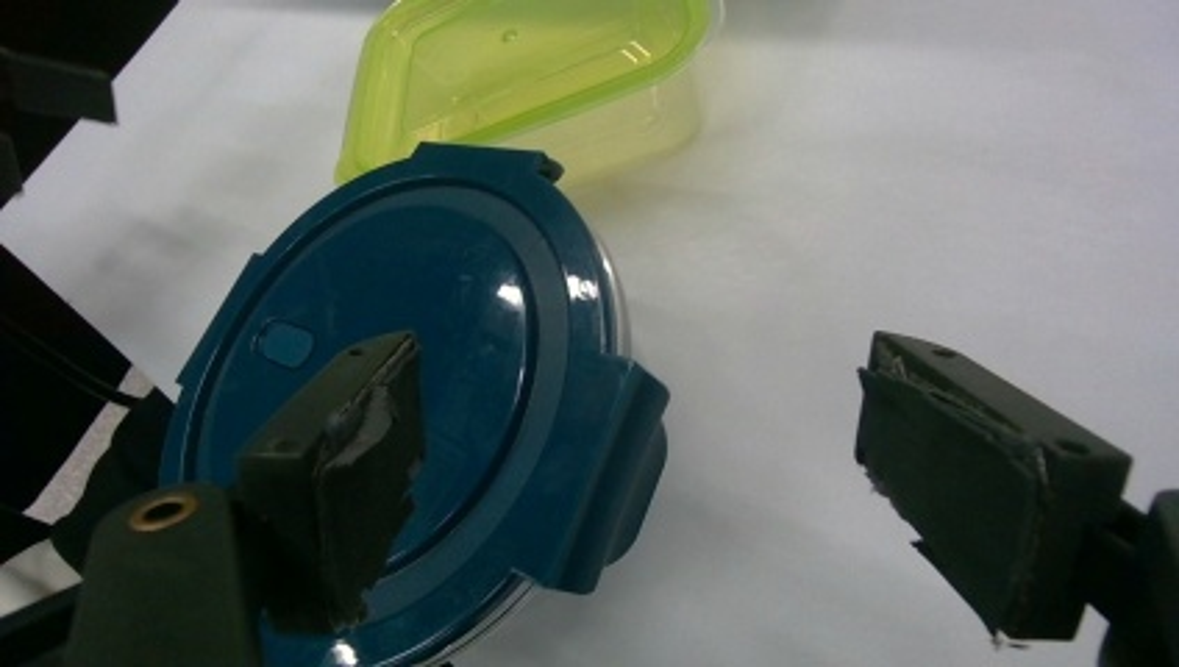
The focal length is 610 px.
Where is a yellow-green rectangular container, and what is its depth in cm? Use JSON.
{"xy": [538, 76], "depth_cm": 22.0}
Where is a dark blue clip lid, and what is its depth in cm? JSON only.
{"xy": [471, 390], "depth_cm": 14.6}
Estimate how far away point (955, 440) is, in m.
0.072
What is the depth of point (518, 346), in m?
0.146
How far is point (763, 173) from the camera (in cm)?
22.1
